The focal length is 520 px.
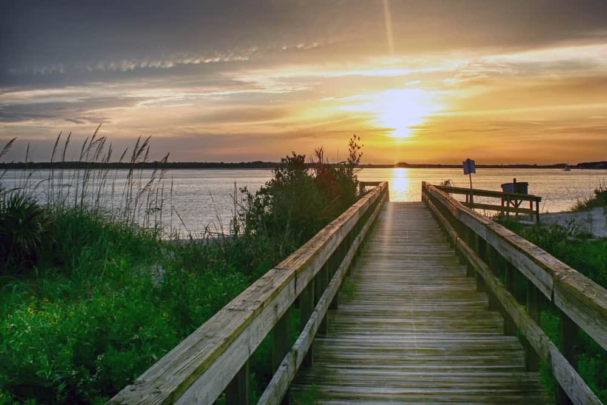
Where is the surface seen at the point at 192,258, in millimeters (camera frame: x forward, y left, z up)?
(7949, 1697, -860)

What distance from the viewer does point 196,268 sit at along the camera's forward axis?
7668mm

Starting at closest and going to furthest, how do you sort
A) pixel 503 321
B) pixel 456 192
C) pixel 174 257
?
pixel 503 321 < pixel 174 257 < pixel 456 192

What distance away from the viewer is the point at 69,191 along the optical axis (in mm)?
9727

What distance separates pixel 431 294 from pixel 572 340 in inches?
141

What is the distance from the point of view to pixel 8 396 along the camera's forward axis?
3.50 m

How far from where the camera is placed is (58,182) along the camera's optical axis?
9.88 metres

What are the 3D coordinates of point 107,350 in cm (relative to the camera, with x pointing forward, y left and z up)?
(406, 153, -115)

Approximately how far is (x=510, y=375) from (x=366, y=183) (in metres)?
22.7

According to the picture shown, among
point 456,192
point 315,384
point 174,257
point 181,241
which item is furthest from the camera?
point 456,192

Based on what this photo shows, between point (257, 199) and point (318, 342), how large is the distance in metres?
6.48

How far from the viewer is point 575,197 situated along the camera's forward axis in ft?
213

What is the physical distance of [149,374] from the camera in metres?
1.66

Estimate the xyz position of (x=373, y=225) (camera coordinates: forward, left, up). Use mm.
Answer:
(13516, -1801, -598)

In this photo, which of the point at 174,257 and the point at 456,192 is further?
the point at 456,192

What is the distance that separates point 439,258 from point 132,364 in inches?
264

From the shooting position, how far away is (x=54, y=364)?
3650 millimetres

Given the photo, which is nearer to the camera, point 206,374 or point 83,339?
point 206,374

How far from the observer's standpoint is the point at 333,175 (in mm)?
16688

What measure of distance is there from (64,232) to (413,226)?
8799 millimetres

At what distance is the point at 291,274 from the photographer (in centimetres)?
321

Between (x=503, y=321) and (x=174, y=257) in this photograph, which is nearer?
(x=503, y=321)

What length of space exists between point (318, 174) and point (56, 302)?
10.4 m
